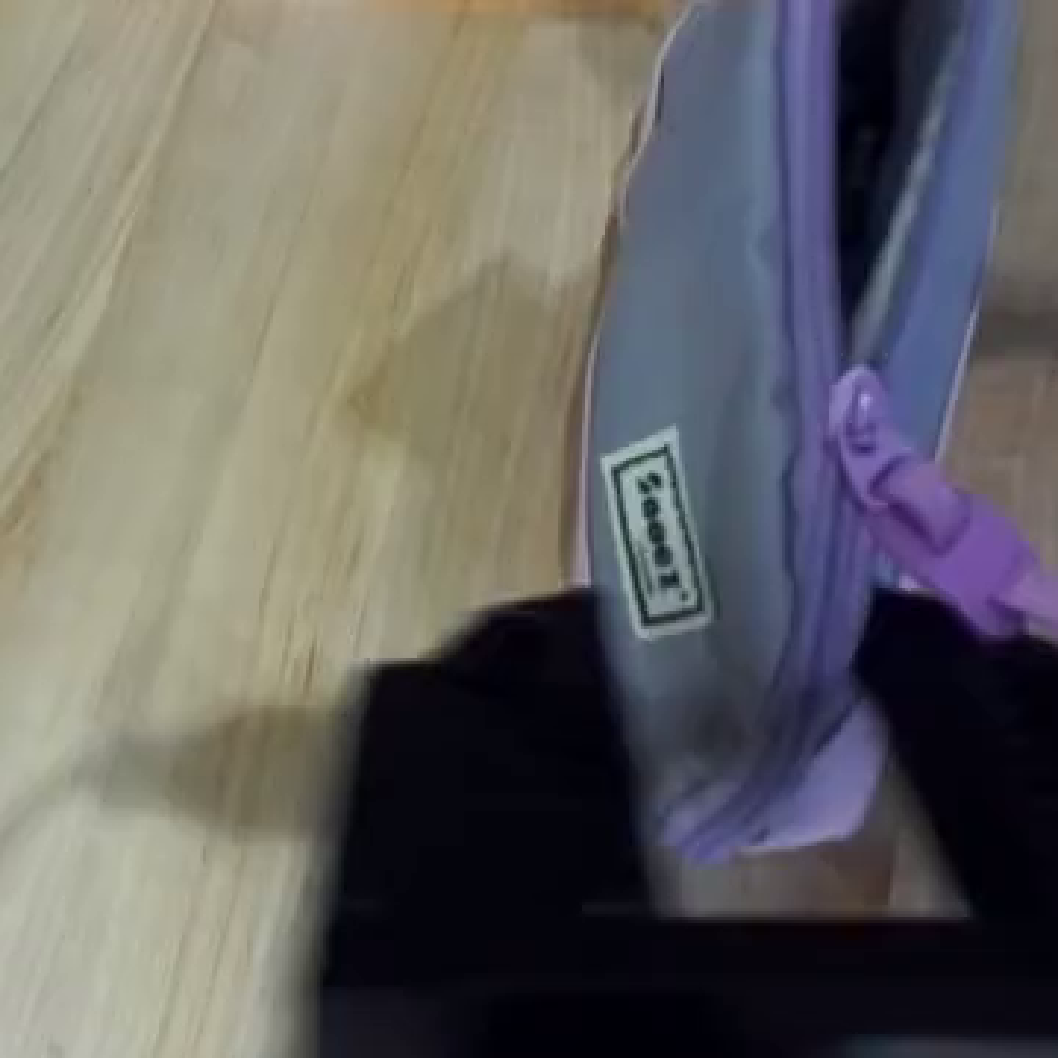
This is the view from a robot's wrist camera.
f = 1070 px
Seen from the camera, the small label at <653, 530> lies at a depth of 8.5 inches.
